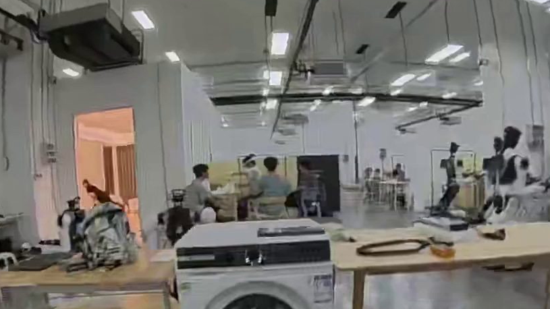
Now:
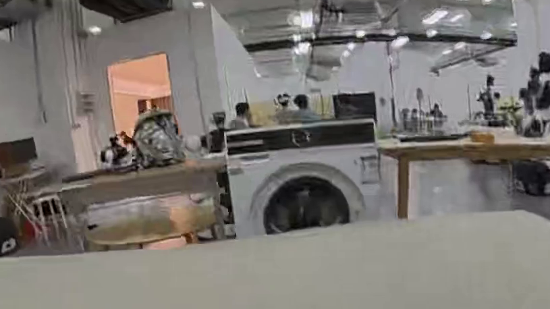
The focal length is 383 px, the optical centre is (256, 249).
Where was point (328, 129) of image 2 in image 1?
[283, 246]
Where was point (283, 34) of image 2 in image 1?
[252, 88]
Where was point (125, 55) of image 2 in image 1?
[92, 105]
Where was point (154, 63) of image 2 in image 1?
[120, 115]
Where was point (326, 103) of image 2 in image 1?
[289, 164]
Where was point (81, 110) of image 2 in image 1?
[45, 160]
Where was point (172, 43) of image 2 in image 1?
[140, 96]
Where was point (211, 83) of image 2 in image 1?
[175, 139]
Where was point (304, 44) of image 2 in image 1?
[271, 99]
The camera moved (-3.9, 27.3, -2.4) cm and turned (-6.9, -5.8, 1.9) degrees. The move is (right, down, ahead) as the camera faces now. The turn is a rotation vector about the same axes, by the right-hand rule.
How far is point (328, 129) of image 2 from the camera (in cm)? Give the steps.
Match in image 1: (283, 246)
Lens distortion: too large to triangulate
Depth by eye ≈ 140.8 cm
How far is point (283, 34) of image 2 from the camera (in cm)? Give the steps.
Match in image 1: (252, 88)
Lens distortion: too large to triangulate
Depth by eye ≈ 808.3 cm
